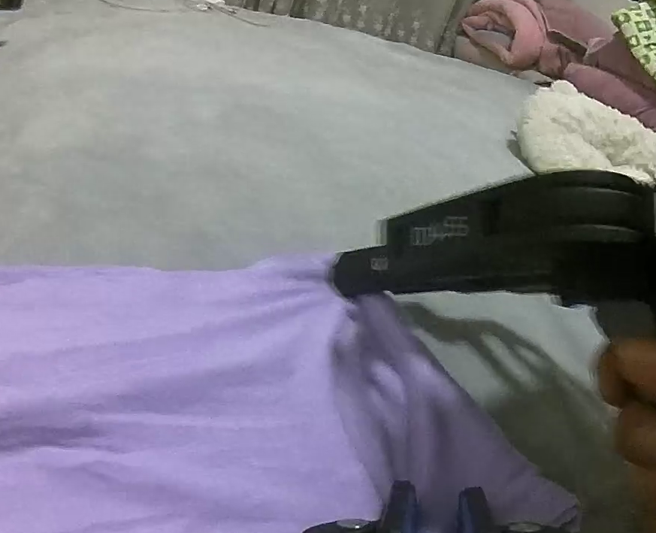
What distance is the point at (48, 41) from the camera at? 59.8 centimetres.
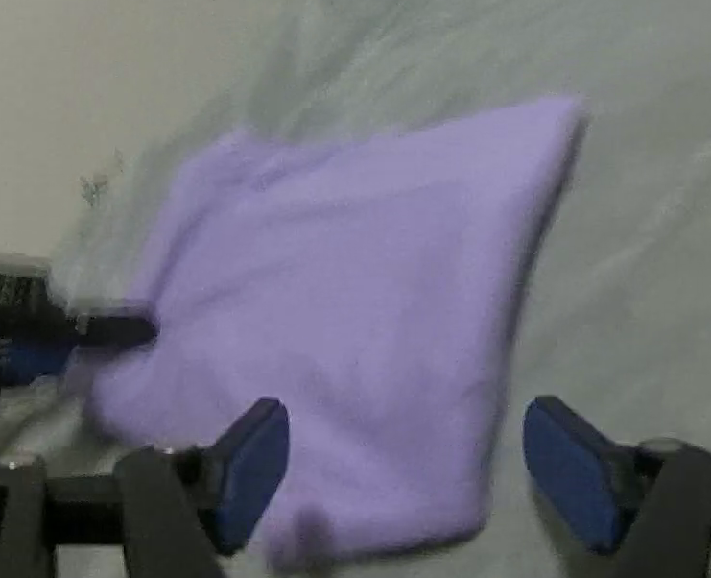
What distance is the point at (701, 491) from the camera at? 7.9 centimetres.
